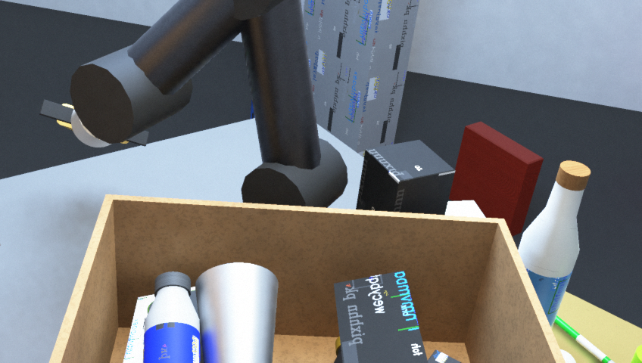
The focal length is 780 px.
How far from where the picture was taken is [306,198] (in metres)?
0.81

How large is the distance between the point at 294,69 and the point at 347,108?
219.8cm

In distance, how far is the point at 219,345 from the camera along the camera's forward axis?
0.61 metres

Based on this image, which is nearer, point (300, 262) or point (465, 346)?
point (300, 262)

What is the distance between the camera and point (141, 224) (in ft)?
2.51

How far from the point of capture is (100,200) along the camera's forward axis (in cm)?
103.9

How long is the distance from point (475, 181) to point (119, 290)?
2.08 metres

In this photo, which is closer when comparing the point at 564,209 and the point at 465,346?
the point at 564,209

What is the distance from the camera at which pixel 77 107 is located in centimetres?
78.8

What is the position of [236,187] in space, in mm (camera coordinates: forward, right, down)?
(1101, -120, 9)

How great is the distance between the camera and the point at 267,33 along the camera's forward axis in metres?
0.76

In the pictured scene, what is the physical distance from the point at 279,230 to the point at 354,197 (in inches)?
13.75

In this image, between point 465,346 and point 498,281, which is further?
point 465,346

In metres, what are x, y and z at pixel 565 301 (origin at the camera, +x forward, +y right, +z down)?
(0.962, 0.303, 0.149)

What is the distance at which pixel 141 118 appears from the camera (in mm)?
764

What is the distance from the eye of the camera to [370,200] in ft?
2.73

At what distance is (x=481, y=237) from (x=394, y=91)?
2.20 m
